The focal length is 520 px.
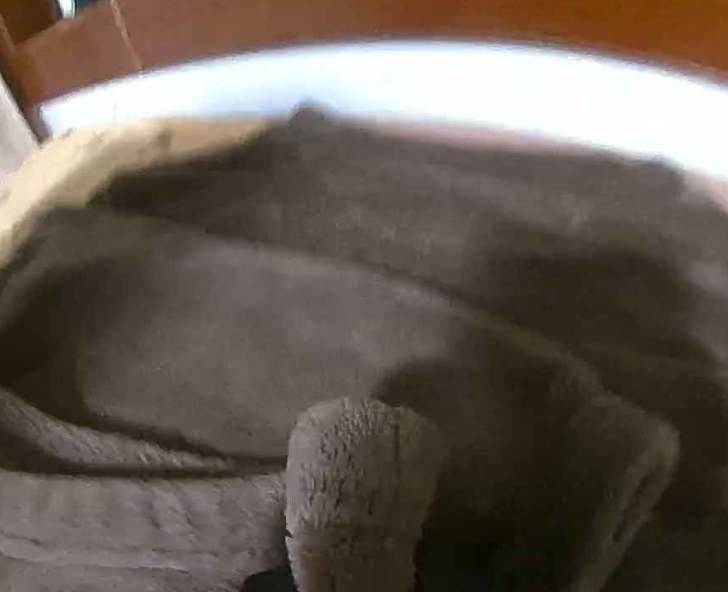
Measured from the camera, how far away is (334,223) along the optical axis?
0.26 meters

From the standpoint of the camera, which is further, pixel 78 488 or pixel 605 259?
pixel 605 259

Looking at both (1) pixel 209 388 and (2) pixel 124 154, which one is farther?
(2) pixel 124 154

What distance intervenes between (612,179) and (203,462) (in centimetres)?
23.2

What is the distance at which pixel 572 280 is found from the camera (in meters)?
0.20

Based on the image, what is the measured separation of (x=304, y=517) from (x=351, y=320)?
10.6cm

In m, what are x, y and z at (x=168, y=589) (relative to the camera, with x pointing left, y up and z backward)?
(0.060, -0.086, -0.130)

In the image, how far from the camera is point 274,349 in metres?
0.19

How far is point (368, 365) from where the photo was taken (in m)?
0.18

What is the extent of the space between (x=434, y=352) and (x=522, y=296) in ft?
0.17

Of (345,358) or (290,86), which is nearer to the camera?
(345,358)

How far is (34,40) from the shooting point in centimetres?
60.1

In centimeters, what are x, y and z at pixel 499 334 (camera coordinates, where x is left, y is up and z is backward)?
(-4.5, -1.2, -16.9)

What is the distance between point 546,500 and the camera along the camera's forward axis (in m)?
0.13

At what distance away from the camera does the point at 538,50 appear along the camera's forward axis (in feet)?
1.07

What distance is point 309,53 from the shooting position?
1.405ft

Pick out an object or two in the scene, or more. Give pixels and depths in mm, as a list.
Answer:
- garment [270,324]: 202 mm

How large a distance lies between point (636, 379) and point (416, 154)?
181mm
